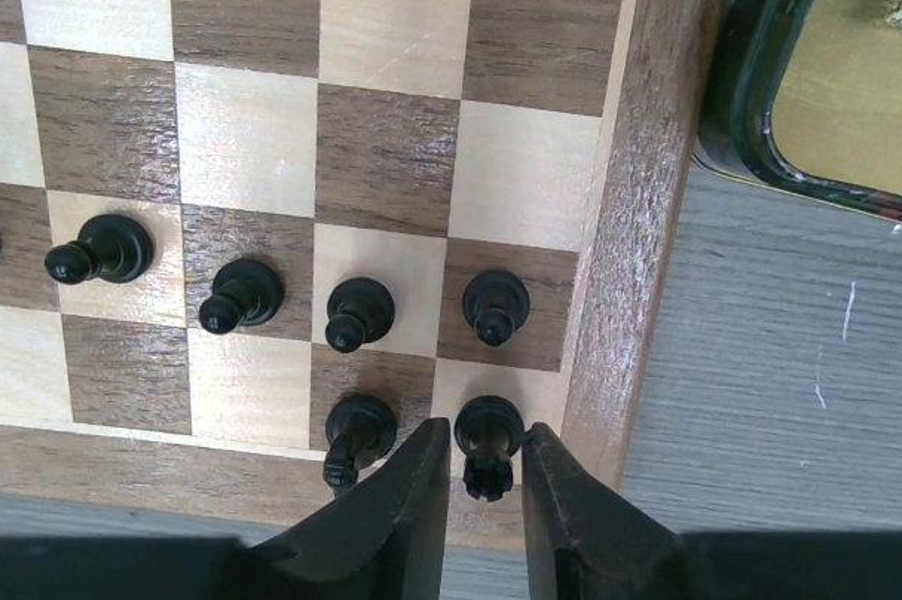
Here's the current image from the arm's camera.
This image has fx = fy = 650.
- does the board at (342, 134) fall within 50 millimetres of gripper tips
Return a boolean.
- False
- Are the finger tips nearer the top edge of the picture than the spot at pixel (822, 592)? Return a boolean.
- True
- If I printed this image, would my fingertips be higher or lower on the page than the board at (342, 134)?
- Lower
